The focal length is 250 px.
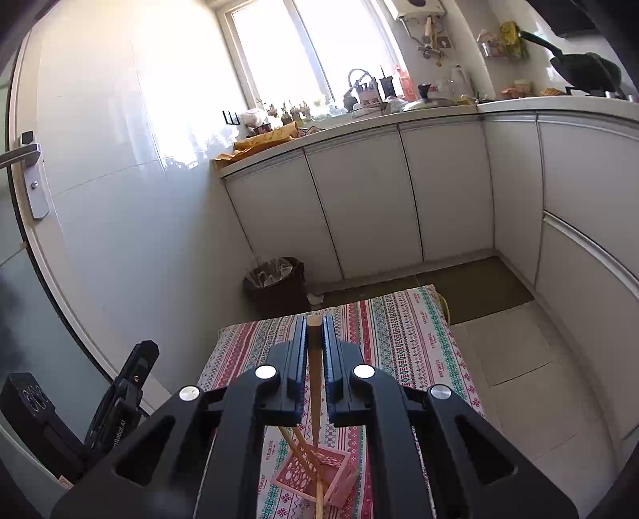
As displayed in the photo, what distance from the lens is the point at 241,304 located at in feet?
3.327

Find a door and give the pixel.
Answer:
(32, 175)

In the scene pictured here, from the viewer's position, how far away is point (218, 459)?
1.67 inches

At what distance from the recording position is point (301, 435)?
256 millimetres

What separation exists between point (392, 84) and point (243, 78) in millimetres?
1022

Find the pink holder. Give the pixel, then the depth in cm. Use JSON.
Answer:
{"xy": [315, 475], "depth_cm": 23.4}

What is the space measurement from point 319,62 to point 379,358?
5.684 feet

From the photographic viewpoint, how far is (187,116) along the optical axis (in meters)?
0.812

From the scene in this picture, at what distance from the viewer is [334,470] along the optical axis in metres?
0.241

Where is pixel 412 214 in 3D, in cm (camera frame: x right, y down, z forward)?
(42.4, -21.9, 100.4)

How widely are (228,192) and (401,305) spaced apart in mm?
903

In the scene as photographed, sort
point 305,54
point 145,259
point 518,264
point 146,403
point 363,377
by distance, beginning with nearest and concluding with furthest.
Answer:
1. point 363,377
2. point 146,403
3. point 145,259
4. point 518,264
5. point 305,54

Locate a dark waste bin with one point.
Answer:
[275, 279]

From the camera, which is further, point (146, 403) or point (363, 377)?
point (146, 403)

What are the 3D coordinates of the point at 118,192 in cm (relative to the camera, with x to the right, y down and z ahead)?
(-54.4, -19.7, 49.5)

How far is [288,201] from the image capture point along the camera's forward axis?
1055 mm

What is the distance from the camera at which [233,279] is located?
3.270 feet

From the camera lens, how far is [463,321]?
0.822 m

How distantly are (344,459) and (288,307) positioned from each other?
81.9 centimetres

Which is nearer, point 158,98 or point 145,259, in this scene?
point 145,259
